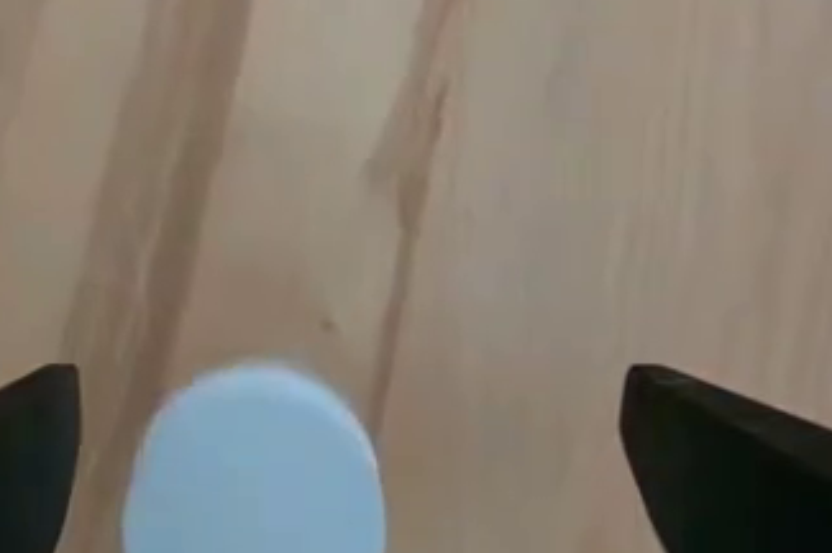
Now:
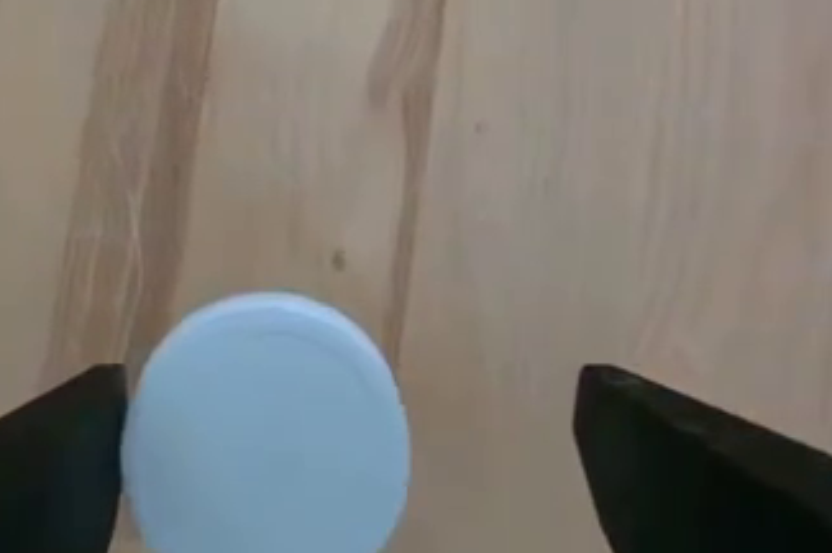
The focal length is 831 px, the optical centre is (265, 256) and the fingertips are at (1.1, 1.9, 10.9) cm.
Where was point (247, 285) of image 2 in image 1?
[245, 343]
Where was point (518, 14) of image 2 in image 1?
[511, 114]
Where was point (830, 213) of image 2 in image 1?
[788, 304]
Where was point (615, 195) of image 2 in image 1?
[592, 278]
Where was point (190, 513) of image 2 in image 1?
out of view
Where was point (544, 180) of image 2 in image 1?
[526, 262]
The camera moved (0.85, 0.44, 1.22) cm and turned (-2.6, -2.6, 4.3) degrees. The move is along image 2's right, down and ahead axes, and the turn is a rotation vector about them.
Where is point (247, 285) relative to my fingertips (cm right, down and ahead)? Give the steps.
Match in image 1: (245, 343)
Lens distortion: small
Without the rotation = (245, 343) rotated by (2.6, 2.6, -4.3) degrees = (288, 305)
Disparity in x = 288 - 247 = 41 px
Pixels from centre = 288 - 265 = 23 px
Depth = (focal length × move right - pixels from centre × move ahead) / disparity = (831 × 0.85 - 23 × 1.22) / 41 = (706.35 - 28.06) / 41 = 678.29 / 41 = 16.5 cm
Right of the camera = (x - centre x) × depth / focal length = (247 - 265) × 16.5 / 831 = -0.4 cm
Down from the camera = (y - centre y) × depth / focal length = (285 - 256) × 16.5 / 831 = 0.6 cm
From the fingertips = (right, down, depth) - fingertips = (-0.4, 0.6, 16.5) - (1.1, 1.9, 10.9) = (-1.5, -1.3, 5.6) cm
Is that point where the fingertips would close? no
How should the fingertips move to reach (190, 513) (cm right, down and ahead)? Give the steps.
Match in image 1: out of view, so can't triangulate
Depth by eye ≈ 9.8 cm
Right of the camera = (x - centre x) × depth / focal length = (190 - 265) × 9.8 / 831 = -0.9 cm
Down from the camera = (y - centre y) × depth / focal length = (513 - 256) × 9.8 / 831 = 3.0 cm
From the fingertips = (right, down, depth) - fingertips = (-0.9, 3.0, 9.8) - (1.1, 1.9, 10.9) = (-2.0, 1.1, -1.1) cm
Is that point where the fingertips would close? yes
